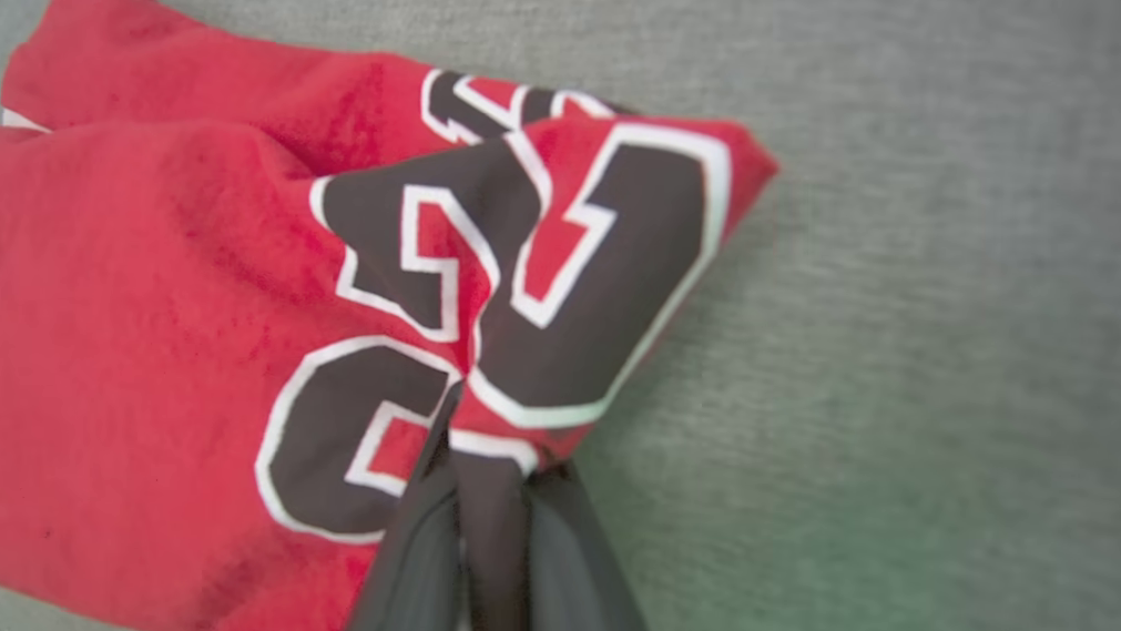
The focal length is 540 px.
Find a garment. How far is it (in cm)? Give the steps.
Location: (113, 305)
Endpoints: (131, 627), (358, 54)
Size in pixels = √((358 - 131)² + (627 - 54)²) = 616 px
True size ≈ 14.2 cm
Depth = focal length · true size / size in pixels = 540 · 14.2 / 616 = 12.4 cm
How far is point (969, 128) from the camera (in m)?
0.09
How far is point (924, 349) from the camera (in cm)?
8.5
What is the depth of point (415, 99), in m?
0.11
